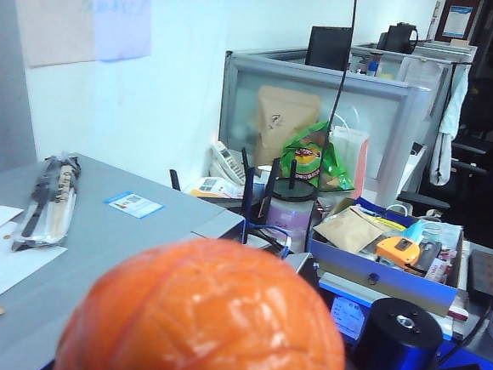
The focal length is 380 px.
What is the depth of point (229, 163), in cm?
115.9
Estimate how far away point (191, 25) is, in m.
0.93
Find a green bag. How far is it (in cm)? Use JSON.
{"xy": [303, 148], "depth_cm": 106.7}
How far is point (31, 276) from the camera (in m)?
0.34
